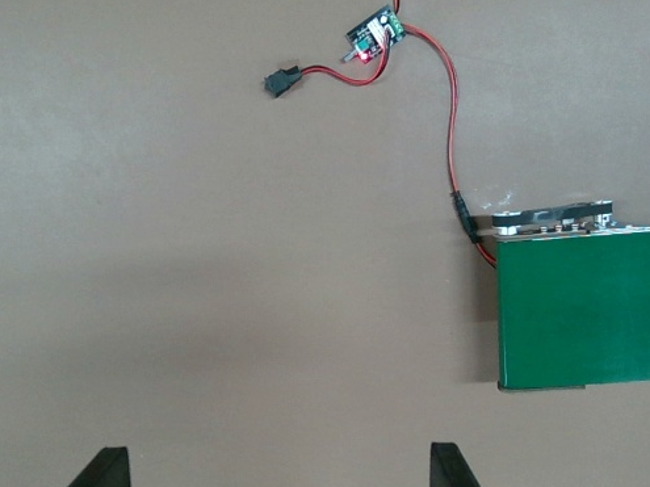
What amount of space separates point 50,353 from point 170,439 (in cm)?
17.5

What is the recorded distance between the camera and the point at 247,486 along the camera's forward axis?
607 mm

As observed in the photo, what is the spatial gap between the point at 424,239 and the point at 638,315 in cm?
21.5

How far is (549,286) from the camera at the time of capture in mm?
485

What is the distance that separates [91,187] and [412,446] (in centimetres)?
47.3

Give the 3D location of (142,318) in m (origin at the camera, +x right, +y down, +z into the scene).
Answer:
(-0.211, 0.087, 0.581)

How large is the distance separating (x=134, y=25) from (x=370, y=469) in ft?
1.842

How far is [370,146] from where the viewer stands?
21.30 inches

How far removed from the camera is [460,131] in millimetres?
535

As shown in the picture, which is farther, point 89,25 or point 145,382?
point 145,382

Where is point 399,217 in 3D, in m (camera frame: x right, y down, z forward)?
(0.080, -0.028, 0.551)

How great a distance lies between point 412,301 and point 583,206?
195mm

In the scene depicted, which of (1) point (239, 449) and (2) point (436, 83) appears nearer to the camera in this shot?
(2) point (436, 83)

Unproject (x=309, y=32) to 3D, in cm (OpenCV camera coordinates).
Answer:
(-1.6, -21.5, 52.7)

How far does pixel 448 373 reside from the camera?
57.4cm

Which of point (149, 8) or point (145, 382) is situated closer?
point (149, 8)

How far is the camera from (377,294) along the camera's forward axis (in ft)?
1.851

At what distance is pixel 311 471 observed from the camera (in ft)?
1.970

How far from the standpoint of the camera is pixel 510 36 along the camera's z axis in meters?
0.519

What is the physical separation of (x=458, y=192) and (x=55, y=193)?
443mm

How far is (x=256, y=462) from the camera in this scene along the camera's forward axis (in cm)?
60.2
